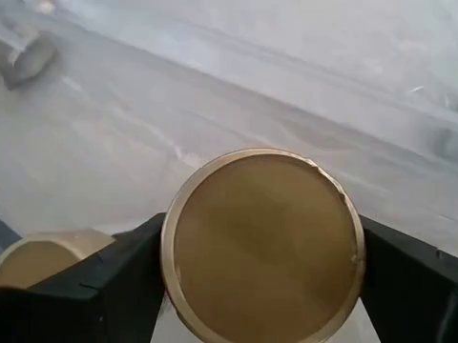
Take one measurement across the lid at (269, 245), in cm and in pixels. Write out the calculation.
Physical size ≈ 5.7 cm
Edge pixels: (162, 245), (364, 245)
Size in pixels = 364 − 162 = 202 px
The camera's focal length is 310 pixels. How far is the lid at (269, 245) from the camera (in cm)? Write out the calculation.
Distance = focal length × physical size ÷ size in pixels = 310 × 5.7 ÷ 202 = 8.7 cm
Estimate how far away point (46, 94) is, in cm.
26.1
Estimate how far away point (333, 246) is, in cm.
9.2
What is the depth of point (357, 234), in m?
0.089
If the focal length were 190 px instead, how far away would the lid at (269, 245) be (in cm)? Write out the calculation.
Distance = focal length × physical size ÷ size in pixels = 190 × 5.7 ÷ 202 = 5.4 cm
